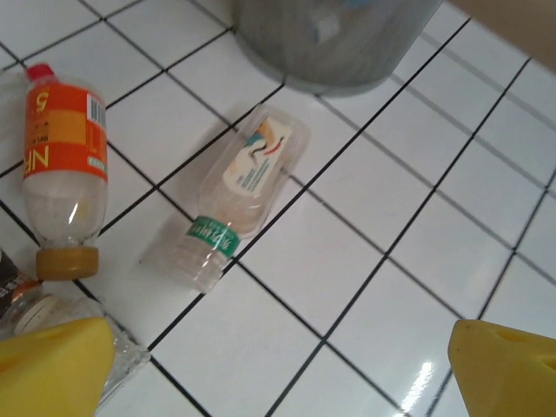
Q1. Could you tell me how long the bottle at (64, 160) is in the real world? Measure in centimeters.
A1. 15.9

